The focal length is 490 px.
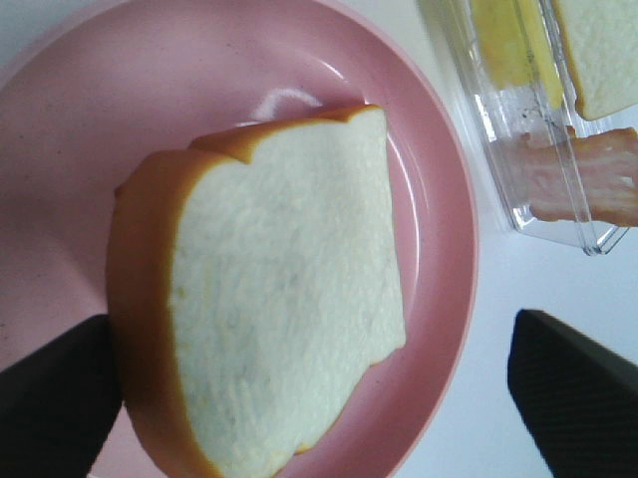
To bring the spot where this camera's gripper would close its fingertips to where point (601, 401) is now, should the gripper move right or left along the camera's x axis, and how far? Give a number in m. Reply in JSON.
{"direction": "right", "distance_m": 0.050}

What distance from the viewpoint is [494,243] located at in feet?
0.94

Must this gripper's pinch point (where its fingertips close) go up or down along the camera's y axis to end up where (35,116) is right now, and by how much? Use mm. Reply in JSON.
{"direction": "up", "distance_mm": 62}

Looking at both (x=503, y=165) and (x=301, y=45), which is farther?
(x=503, y=165)

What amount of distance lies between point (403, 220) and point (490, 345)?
11.3cm

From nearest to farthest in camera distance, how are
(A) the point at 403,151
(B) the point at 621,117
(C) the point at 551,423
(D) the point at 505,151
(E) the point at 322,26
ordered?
(C) the point at 551,423, (E) the point at 322,26, (A) the point at 403,151, (D) the point at 505,151, (B) the point at 621,117

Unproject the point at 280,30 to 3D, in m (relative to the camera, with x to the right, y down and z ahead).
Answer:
(-0.014, -0.070, 0.186)

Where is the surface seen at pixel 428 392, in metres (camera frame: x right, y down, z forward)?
(0.050, 0.079, 0.222)

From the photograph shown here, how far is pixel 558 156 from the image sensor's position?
237 mm

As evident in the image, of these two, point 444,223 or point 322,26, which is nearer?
point 322,26

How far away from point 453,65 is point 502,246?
10.9 cm

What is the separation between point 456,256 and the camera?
22.7cm

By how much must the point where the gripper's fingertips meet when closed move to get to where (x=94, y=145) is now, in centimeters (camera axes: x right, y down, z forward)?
(-7.4, -5.5, 4.4)

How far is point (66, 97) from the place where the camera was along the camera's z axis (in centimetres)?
15.4

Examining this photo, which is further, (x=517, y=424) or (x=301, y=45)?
(x=517, y=424)

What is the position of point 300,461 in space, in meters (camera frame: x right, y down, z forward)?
(-0.007, 0.105, 0.213)

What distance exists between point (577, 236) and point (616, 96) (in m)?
0.10

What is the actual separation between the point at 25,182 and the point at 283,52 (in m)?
0.10

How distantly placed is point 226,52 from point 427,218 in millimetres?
116

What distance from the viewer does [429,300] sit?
0.23 meters

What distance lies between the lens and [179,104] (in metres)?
0.18

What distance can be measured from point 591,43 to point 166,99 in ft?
0.79

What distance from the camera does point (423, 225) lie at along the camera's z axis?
23.2 cm

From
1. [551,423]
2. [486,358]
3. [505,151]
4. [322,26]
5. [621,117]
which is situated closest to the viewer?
[551,423]

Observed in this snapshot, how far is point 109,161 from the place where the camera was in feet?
0.55

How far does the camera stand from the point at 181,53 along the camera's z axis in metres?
0.17

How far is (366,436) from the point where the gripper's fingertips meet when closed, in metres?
0.12
